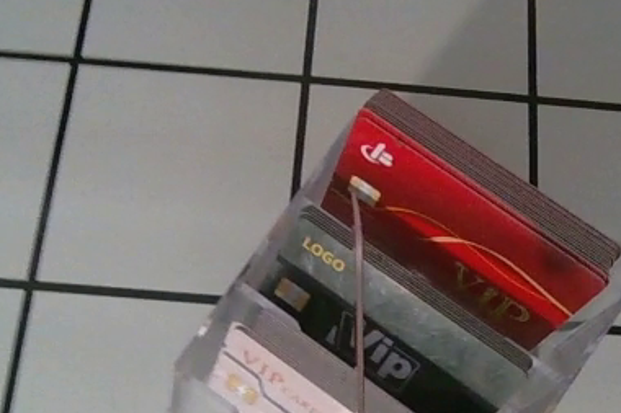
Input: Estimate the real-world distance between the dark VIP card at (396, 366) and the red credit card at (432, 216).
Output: 2.0 inches
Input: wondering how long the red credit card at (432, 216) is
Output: 3.3 inches
